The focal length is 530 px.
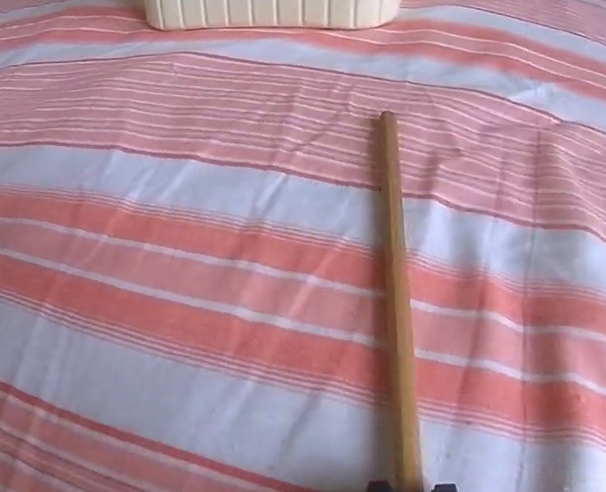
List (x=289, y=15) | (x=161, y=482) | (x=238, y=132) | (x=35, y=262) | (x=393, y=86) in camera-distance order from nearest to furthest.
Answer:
(x=161, y=482) < (x=35, y=262) < (x=238, y=132) < (x=393, y=86) < (x=289, y=15)

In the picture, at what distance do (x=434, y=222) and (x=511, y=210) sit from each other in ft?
0.101

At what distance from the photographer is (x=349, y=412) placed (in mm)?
134

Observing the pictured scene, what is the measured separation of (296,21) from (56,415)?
247 millimetres

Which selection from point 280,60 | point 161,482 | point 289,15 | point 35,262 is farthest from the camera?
point 289,15

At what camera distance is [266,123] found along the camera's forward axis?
225 mm

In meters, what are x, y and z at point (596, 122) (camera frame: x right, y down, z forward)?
(0.137, -0.066, 0.225)

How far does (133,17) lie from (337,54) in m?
0.165

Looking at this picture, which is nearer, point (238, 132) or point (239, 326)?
point (239, 326)

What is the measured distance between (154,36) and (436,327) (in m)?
0.259

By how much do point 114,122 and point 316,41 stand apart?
0.385ft

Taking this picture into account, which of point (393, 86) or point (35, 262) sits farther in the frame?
point (393, 86)

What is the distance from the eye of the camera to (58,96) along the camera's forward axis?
0.875 ft

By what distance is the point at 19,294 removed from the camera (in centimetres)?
17.0

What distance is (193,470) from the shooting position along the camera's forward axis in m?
0.125

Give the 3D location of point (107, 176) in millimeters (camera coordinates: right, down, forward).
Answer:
(-81, -31, 209)

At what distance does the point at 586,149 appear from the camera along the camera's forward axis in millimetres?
211

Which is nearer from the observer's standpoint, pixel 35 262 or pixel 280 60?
pixel 35 262

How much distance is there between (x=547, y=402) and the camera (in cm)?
13.1

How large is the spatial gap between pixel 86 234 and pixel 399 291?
0.380ft

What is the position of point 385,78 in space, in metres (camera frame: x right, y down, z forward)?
(0.037, -0.083, 0.250)

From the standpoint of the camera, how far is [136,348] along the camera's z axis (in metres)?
0.152

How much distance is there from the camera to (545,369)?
0.138 m
